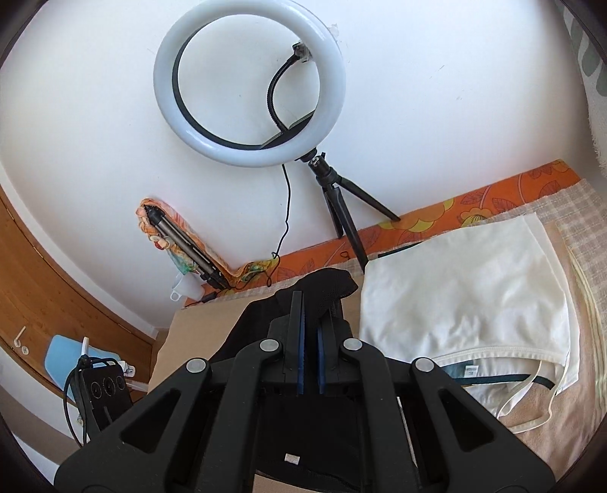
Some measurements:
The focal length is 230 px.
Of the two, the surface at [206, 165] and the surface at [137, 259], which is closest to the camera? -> The surface at [206, 165]
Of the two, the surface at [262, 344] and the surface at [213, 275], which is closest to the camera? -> The surface at [262, 344]
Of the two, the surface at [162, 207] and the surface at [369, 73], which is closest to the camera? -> The surface at [369, 73]
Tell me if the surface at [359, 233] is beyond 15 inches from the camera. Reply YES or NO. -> YES
